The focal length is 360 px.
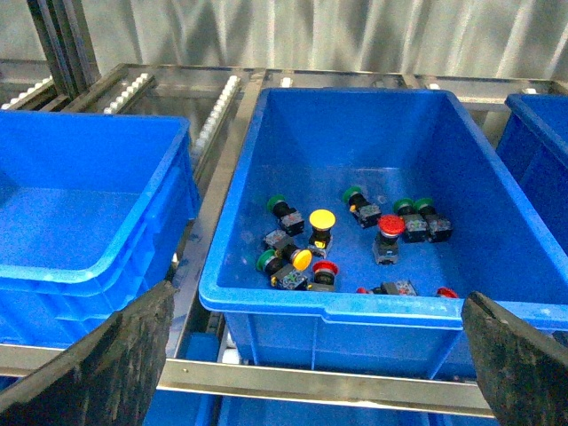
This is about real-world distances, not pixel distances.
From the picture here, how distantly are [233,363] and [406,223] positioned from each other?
0.35m

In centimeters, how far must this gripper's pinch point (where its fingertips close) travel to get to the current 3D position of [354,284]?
44.1

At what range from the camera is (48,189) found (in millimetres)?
706

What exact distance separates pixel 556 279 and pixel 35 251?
2.332ft

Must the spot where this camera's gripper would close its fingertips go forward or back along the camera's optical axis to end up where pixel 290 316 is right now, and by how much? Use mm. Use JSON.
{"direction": "forward", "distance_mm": 261}

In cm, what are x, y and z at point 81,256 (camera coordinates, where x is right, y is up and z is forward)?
(-32.5, -6.3, 56.6)

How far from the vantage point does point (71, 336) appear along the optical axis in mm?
405

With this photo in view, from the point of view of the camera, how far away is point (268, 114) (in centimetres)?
67.0

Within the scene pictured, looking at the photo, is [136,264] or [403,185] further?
[403,185]

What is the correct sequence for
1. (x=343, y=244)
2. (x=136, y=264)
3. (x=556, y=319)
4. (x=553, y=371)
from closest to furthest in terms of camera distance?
(x=553, y=371) < (x=556, y=319) < (x=136, y=264) < (x=343, y=244)

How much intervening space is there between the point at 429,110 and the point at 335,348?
0.50 m

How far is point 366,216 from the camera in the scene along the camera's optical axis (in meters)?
0.61

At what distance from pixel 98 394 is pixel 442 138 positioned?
0.69 metres

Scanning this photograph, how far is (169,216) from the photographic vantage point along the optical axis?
0.50 m

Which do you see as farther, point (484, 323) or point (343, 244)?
point (343, 244)

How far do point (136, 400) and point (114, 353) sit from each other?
0.048 ft

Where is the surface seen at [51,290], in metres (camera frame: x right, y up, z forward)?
(-0.228, -0.072, 0.345)

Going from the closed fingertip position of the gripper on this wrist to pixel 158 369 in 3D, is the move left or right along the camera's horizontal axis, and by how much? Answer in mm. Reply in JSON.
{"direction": "left", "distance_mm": 41}

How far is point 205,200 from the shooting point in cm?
61.8

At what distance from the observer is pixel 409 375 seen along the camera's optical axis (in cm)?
42.0

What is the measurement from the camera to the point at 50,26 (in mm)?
876

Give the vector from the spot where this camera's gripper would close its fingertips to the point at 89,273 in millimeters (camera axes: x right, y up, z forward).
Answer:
(-195, -32, 235)

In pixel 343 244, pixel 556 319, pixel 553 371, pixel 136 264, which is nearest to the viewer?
pixel 553 371

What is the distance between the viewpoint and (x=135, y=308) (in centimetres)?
8.7

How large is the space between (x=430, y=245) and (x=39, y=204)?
715 millimetres

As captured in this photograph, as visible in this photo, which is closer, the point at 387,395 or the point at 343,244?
the point at 387,395

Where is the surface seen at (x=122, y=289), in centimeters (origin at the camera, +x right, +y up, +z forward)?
(-17.6, -7.9, 38.7)
